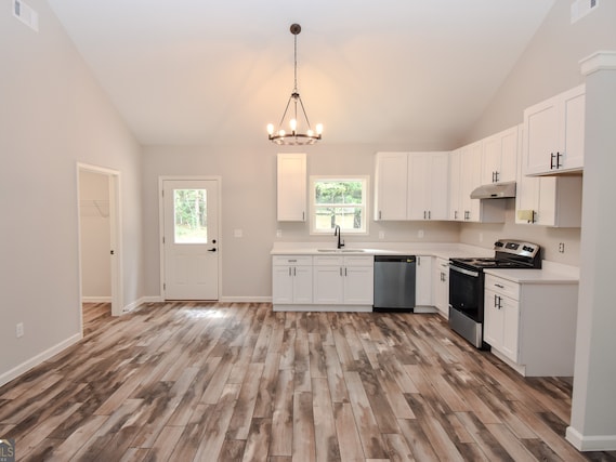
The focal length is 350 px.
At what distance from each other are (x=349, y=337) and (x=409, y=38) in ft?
11.7

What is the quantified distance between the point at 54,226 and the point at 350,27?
389 cm

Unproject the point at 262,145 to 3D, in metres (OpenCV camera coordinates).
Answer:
(-0.77, -1.42, 5.79)

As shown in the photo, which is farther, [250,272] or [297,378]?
[250,272]

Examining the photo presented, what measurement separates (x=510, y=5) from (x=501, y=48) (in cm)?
55

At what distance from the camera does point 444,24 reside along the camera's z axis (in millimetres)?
3916

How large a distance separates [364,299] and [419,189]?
1.91 meters

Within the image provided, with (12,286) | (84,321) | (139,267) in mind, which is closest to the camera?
(12,286)

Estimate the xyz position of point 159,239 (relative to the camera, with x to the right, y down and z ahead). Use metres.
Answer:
(-2.52, 0.15, 5.81)

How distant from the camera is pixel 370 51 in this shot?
4.24 meters

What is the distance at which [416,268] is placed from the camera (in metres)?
5.34

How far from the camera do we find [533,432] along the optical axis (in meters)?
2.49

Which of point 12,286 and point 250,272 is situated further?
point 250,272

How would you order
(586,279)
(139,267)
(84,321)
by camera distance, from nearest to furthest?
1. (586,279)
2. (84,321)
3. (139,267)

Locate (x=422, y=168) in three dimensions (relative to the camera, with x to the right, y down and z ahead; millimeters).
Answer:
(1777, -978, 5546)

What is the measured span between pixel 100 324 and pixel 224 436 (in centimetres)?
326

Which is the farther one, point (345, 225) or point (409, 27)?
point (345, 225)

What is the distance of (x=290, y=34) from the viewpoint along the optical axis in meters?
4.01

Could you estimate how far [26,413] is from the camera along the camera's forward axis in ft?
8.24

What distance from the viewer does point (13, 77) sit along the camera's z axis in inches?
120

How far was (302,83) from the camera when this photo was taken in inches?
185

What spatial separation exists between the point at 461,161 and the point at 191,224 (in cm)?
436

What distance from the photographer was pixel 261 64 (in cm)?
438
